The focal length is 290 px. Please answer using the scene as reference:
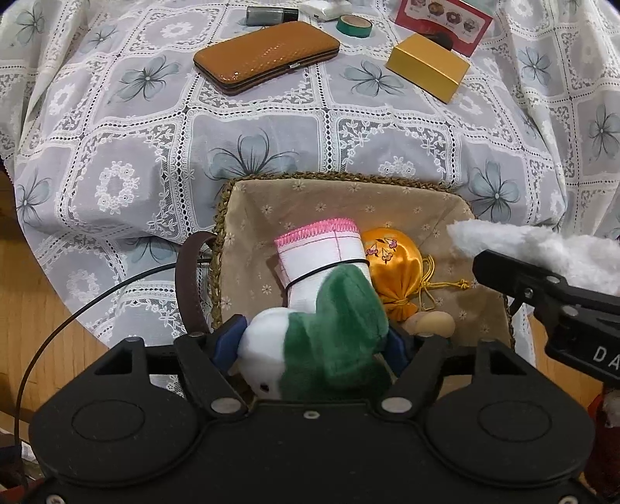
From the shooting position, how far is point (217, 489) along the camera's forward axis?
1.38 inches

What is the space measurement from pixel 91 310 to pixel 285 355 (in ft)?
0.987

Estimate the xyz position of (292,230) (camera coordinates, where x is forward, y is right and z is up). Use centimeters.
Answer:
(26.0, -1.9, 2.1)

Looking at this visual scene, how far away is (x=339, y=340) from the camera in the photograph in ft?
0.367

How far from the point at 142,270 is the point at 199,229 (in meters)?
0.089

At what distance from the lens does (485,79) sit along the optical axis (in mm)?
306

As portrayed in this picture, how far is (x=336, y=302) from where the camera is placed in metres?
0.118

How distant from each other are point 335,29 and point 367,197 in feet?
0.873

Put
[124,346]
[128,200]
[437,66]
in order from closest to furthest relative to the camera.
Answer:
[124,346] → [128,200] → [437,66]

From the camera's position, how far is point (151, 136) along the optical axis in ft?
0.665

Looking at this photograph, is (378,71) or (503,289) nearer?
(503,289)

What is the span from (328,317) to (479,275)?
0.263 feet

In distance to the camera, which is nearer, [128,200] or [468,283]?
[128,200]

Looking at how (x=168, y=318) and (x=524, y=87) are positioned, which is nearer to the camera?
(x=168, y=318)

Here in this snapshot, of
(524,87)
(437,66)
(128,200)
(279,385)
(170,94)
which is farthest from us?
(524,87)

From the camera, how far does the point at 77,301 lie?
258 mm

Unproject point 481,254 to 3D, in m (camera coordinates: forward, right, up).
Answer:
(0.127, 0.084, -0.001)

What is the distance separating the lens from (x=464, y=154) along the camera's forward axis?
0.797ft

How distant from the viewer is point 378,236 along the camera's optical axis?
0.261 metres

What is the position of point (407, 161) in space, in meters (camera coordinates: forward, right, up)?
(0.235, 0.083, 0.081)

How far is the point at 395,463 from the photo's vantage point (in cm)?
4.2

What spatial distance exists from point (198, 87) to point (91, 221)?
0.156 m

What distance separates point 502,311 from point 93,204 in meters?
0.367
